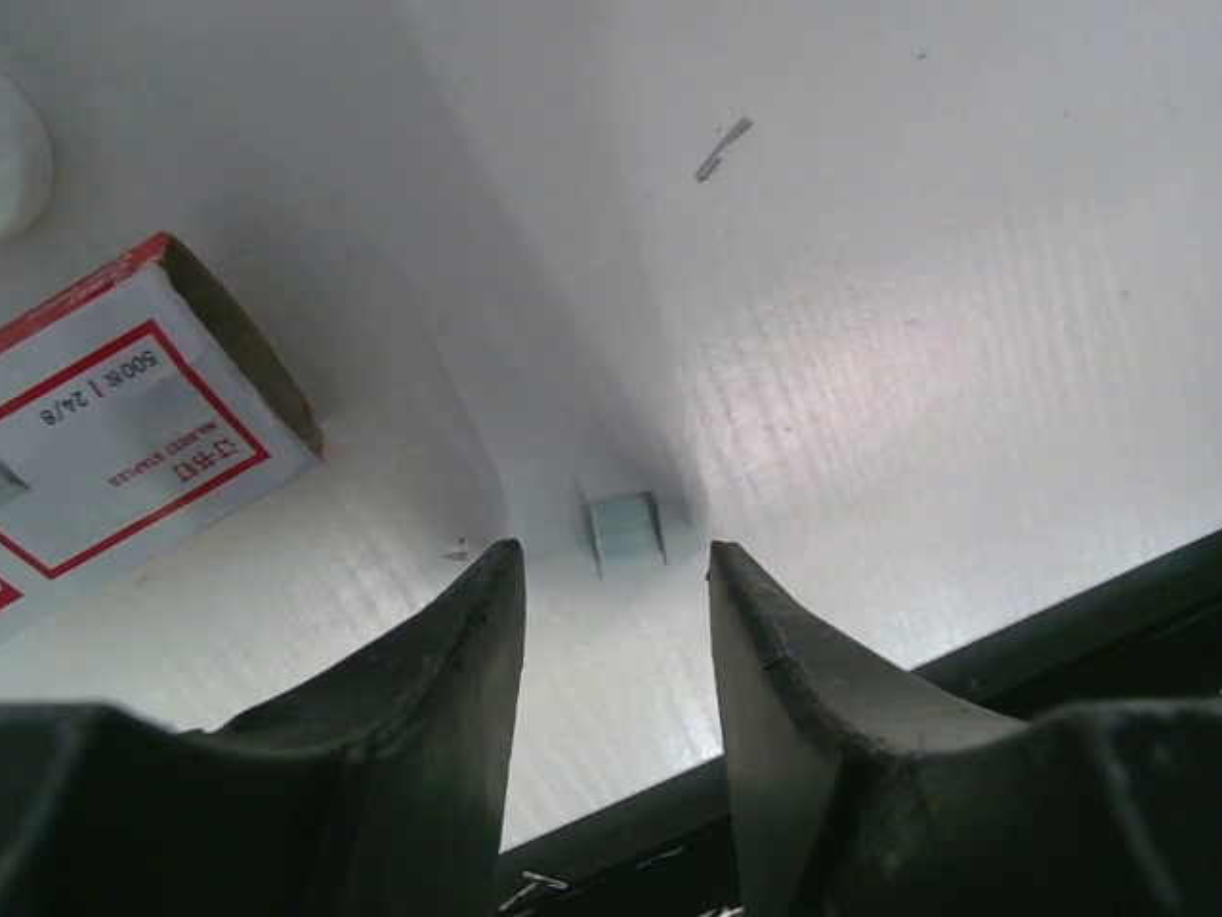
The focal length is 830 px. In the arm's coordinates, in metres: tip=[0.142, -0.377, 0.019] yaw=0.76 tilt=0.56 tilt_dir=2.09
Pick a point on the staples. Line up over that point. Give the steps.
Staples: pixel (621, 526)
Going straight down, the gripper lands at: (610, 544)
Gap right in the picture ≈ 0.002 m
Gap up in the picture ≈ 0.004 m
Picture right, in the arm's axes = (cos(yaw), sin(yaw)) = (cos(0.76), sin(0.76)) = (0.725, 0.689)
Picture up, in the arm's axes = (-sin(yaw), cos(yaw)) = (-0.689, 0.725)
Move = gap right × picture right + gap up × picture up = 0.002 × (0.725, 0.689) + 0.004 × (-0.689, 0.725) = (-0.001, 0.004) m
Goal = tip + move = (0.142, -0.377) + (-0.001, 0.004) = (0.141, -0.373) m
Distance to move = √((-0.001)² + 0.004²) = 0.004 m
Lined up before the move (within 0.02 m)? 0.004 < 0.02, so yes
